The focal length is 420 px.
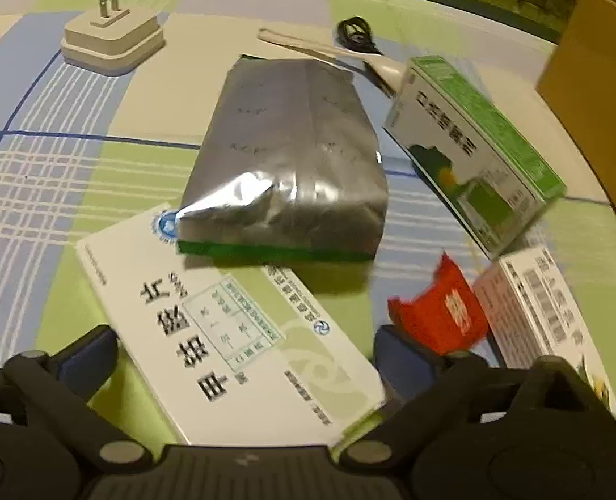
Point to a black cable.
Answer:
(357,34)

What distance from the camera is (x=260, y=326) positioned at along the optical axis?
0.487 feet

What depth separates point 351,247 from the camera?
16.6 centimetres

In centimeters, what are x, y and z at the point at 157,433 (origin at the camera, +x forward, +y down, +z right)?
(14.1, 7.0, -5.4)

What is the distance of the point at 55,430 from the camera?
62 mm

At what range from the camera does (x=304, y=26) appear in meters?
0.336

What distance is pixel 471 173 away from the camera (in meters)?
0.219

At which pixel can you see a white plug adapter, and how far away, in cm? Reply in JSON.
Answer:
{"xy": [113, 37], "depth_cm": 23.3}

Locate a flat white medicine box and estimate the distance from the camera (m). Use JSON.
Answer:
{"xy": [227, 337], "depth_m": 0.144}

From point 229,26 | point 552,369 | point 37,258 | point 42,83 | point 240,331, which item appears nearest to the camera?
point 552,369

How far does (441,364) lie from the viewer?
0.104 meters

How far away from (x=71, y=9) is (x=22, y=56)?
0.087 m

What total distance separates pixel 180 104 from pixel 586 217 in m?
0.306

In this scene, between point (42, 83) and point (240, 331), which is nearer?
point (240, 331)

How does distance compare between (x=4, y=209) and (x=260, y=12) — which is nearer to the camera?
(x=4, y=209)

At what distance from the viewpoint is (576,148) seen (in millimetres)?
327

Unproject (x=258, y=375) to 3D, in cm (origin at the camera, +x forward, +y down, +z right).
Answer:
(13.9, 4.3, -1.6)

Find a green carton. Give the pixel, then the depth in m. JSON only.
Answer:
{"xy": [470, 139], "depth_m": 0.211}

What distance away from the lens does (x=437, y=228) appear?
23.3 cm

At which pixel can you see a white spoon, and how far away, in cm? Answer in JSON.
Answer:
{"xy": [328, 48], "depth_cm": 30.4}

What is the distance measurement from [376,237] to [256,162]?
0.183ft

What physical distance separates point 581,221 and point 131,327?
30.3cm

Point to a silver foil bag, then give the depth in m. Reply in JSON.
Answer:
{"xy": [288, 167], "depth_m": 0.162}
